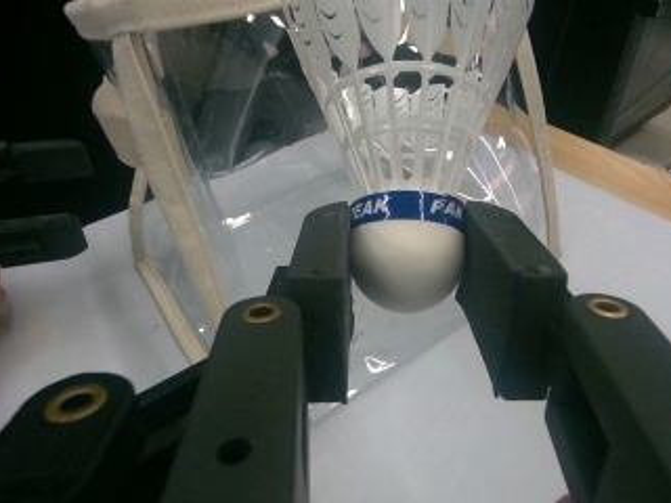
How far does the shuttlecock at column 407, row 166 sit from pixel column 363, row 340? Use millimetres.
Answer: 202 millimetres
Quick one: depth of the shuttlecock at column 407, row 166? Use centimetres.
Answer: 10.8 centimetres
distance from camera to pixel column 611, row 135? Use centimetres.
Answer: 146.8 centimetres
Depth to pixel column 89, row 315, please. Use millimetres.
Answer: 337 millimetres
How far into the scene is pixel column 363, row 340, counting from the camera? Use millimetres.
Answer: 294 millimetres
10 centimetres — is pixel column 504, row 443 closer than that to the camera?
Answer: no
